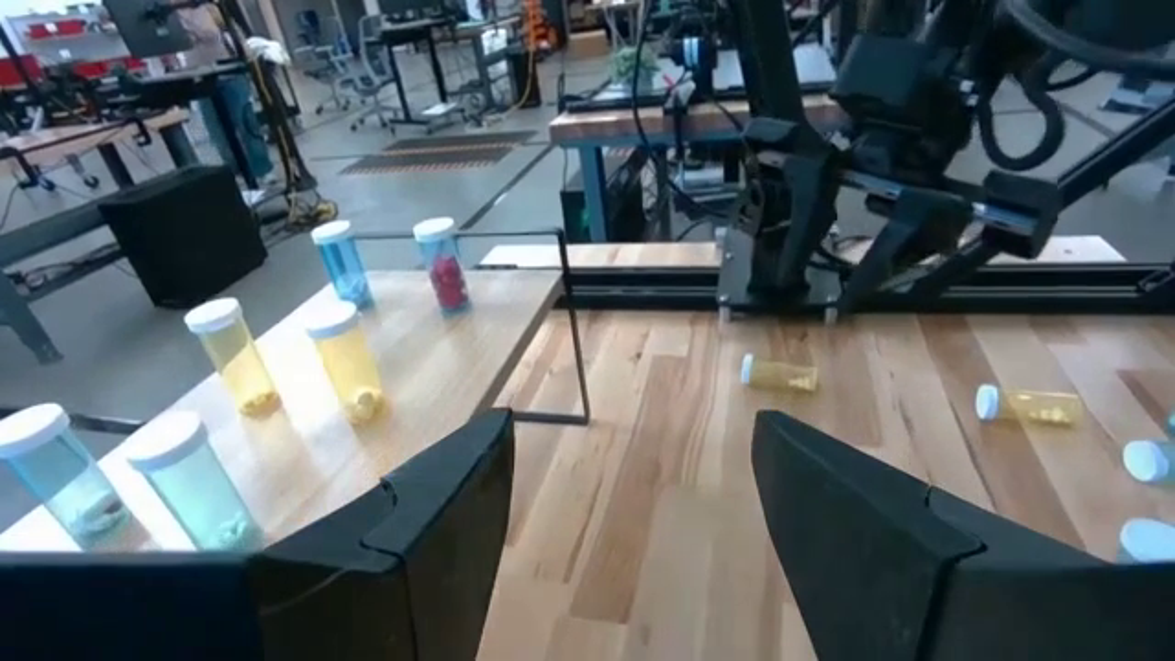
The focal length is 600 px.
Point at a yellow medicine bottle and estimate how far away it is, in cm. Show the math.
Pixel: (1001, 404)
Edges: (975, 401), (1081, 409)
Span in the image = sqrt((1081 - 975)**2 + (409 - 401)**2) = 106 px
True span ~ 7.5 cm
Depth = focal length * true span / span in the image = 600 * 7.5 / 106 = 42.5 cm
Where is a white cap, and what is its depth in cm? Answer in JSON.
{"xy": [173, 434], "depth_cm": 22.1}
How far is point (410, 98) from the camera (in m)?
5.26
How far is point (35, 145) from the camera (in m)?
2.56
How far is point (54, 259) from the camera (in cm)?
291.5
